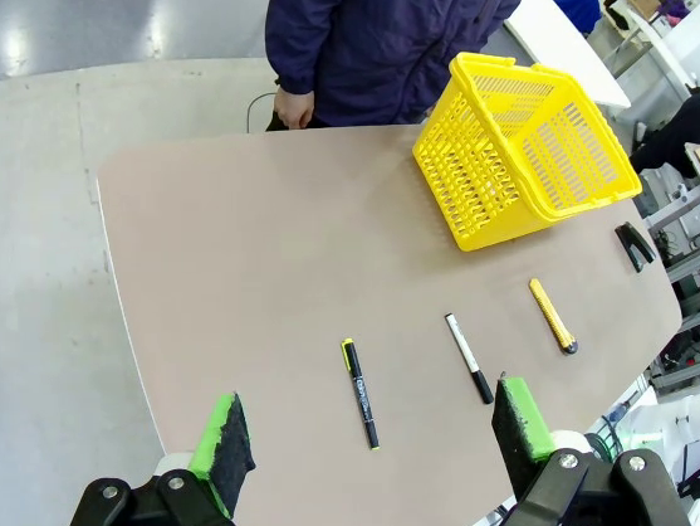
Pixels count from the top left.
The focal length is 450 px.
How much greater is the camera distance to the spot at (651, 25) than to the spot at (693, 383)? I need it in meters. 0.77 m more distance.
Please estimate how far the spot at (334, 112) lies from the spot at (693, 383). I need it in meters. Roughly 2.42 m.
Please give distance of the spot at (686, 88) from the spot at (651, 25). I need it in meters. Estimated: 1.06 m.
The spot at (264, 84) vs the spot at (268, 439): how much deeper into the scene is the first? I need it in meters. 1.37 m, approximately.
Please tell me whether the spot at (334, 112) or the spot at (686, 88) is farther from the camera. Looks like the spot at (686, 88).
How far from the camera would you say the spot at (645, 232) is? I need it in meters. Close to 1.01 m.
